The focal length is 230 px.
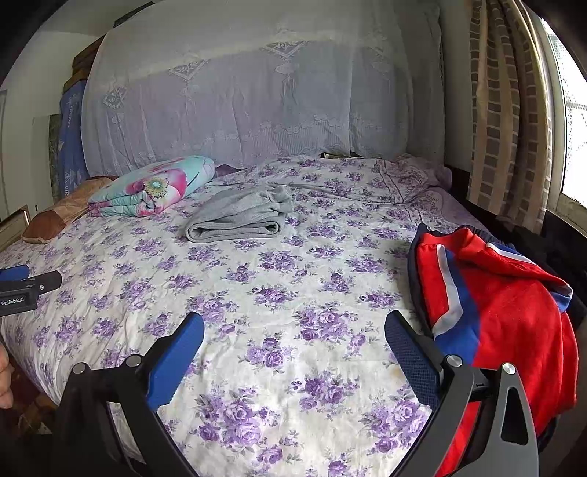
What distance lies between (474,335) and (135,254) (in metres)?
0.606

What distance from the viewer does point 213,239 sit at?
1.560ft

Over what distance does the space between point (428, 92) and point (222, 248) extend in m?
1.009

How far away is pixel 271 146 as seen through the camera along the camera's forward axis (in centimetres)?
84.7

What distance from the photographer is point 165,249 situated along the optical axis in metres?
0.435

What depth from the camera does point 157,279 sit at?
34.5 centimetres

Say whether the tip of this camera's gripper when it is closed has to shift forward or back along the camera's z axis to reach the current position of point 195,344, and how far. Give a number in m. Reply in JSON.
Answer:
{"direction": "back", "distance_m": 0.036}

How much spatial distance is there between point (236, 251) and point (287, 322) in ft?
0.672

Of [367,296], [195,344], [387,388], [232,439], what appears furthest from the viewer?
[367,296]

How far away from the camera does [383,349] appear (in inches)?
9.11

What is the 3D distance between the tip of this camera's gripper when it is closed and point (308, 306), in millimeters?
180

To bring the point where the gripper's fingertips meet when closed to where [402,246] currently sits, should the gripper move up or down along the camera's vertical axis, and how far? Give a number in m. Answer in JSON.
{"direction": "up", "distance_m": 0.042}

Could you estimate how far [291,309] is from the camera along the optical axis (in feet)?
0.972

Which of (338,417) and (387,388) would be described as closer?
(338,417)

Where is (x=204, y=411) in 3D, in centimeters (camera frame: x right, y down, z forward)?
(-8.8, 15.5, 16.2)

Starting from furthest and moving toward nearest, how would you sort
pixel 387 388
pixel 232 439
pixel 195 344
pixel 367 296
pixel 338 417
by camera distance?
1. pixel 367 296
2. pixel 387 388
3. pixel 338 417
4. pixel 232 439
5. pixel 195 344

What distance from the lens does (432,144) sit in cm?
75.5

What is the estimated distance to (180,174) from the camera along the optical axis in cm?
69.4

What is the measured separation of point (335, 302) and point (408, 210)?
0.476 metres

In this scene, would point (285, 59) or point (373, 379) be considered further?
point (285, 59)

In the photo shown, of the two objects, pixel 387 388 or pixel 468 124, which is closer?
pixel 387 388

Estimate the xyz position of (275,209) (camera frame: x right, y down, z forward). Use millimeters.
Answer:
(-46, -90, 504)

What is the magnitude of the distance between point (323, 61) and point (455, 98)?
0.582 meters

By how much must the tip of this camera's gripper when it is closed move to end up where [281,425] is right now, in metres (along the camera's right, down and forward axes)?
(-0.014, 0.123, 0.030)

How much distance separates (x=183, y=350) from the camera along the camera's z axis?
0.270 feet

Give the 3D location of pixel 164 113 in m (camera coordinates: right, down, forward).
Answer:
(-0.609, -0.629, 0.770)

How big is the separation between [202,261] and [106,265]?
0.756 feet
